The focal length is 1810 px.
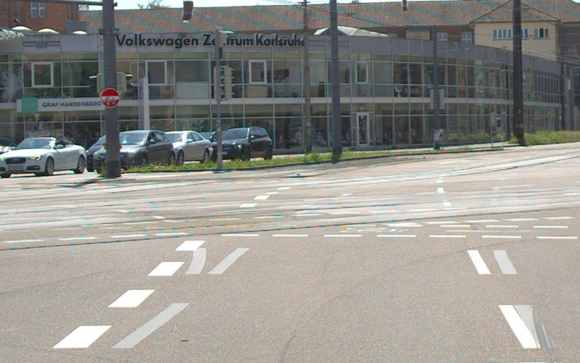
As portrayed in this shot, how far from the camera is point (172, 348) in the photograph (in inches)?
513

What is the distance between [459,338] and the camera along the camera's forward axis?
13237 mm

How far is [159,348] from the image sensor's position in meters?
13.0

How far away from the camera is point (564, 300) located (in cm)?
1625

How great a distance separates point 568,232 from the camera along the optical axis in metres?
24.3

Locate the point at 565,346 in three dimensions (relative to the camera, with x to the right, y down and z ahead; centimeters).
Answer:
(197, 117, 1294)

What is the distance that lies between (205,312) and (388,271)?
410 centimetres

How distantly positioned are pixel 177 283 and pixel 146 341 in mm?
4286

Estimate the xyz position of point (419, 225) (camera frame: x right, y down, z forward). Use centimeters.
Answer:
(182, 62, 2560)

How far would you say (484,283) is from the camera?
17.8 metres

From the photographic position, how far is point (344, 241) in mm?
22936

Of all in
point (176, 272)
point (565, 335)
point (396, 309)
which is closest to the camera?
point (565, 335)

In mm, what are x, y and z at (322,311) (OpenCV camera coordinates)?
(279, 1102, 15424)

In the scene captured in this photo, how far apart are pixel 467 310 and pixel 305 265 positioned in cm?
444

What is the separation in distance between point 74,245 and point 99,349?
9.52 m

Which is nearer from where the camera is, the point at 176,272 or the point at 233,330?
the point at 233,330

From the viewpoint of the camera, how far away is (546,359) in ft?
40.4

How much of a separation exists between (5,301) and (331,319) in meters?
3.39

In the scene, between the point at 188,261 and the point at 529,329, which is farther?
the point at 188,261

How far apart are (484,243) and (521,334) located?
910 centimetres

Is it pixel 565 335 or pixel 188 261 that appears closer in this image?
pixel 565 335

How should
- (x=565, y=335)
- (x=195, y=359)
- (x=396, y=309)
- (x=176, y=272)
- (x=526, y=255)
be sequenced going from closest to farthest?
(x=195, y=359), (x=565, y=335), (x=396, y=309), (x=176, y=272), (x=526, y=255)

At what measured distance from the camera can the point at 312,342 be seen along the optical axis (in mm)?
13291
